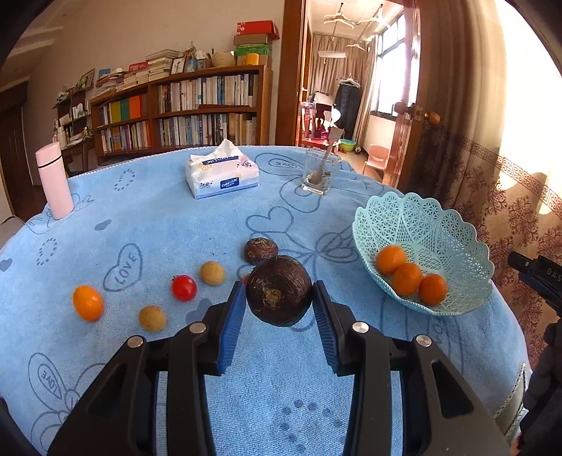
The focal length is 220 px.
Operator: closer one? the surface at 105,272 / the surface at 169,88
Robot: surface at 105,272
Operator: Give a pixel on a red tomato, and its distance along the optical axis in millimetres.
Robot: 183,287, 193 millimeters
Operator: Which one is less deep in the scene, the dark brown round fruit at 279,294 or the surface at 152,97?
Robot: dark brown round fruit at 279,294
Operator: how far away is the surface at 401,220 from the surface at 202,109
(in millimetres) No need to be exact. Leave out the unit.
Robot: 1308
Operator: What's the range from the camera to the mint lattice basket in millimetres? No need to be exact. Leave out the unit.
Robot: 283
